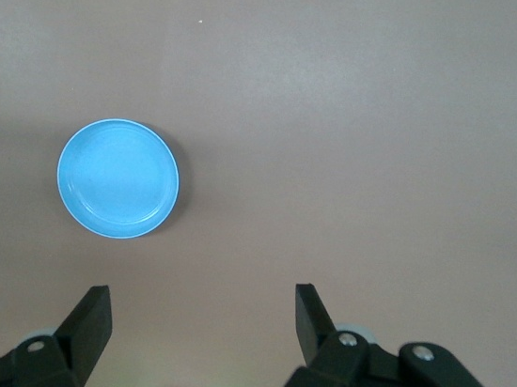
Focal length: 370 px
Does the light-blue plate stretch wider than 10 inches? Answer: no
